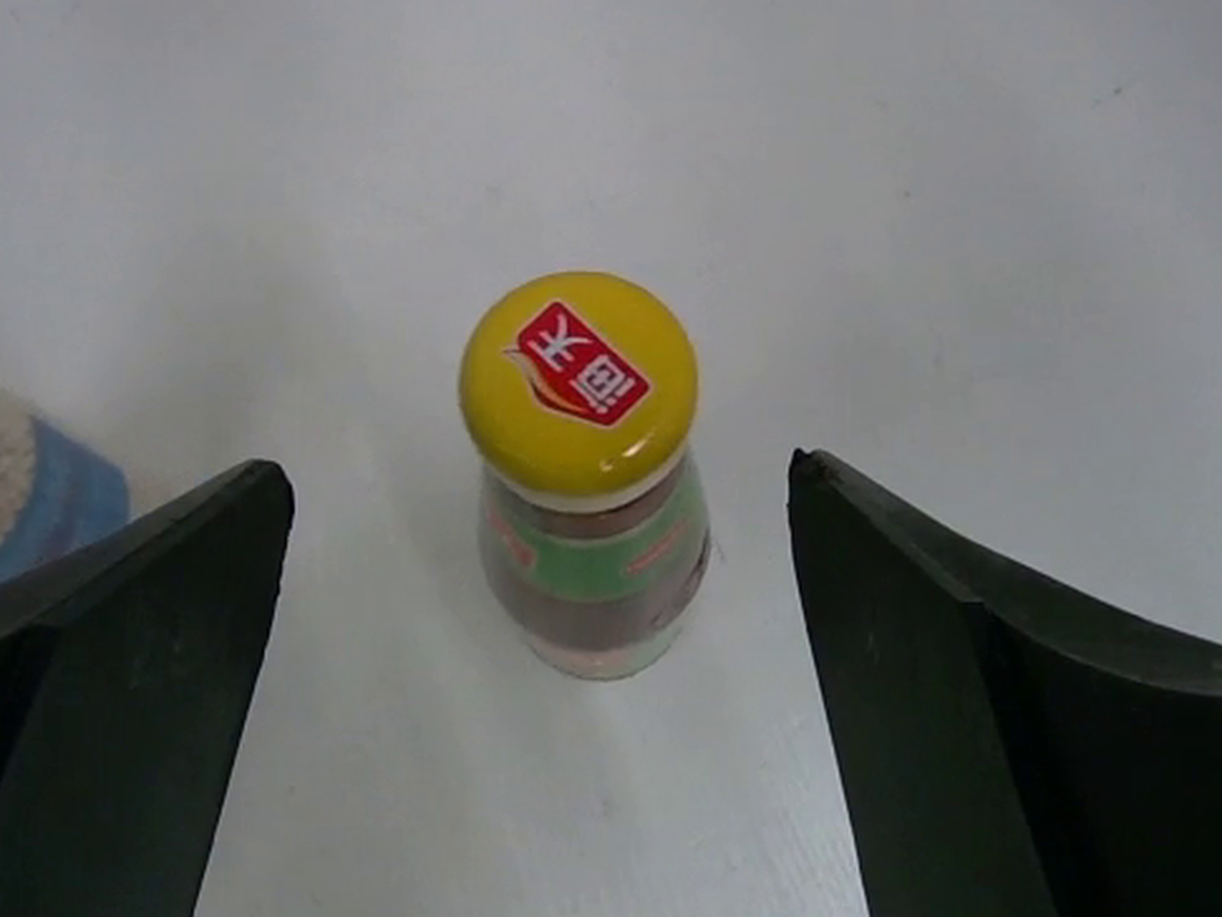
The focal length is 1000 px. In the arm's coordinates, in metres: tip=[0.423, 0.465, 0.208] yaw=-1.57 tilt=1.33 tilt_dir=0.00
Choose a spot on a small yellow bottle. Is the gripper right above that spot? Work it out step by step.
Small yellow bottle: at (580, 381)
Where the gripper would land: (537, 478)
Offset right in the picture ≈ 0.006 m
Offset up in the picture ≈ 0.006 m
Picture right, in the arm's axes = (cos(yaw), sin(yaw)) = (cos(-1.57), sin(-1.57)) = (0.001, -1.000)
Picture up, in the arm's axes = (-sin(yaw), cos(yaw)) = (1.000, 0.001)
Move = offset right * picture right + offset up * picture up = 0.006 * (0.001, -1.000) + 0.006 * (1.000, 0.001) = (0.006, -0.006) m
New position = tip + move = (0.423, 0.465) + (0.006, -0.006) = (0.429, 0.459) m
Length of the move = sqrt(0.006^2 + (-0.006)^2) = 0.008 m
Lined up (within 0.02 m)? 0.008 < 0.02, so yes
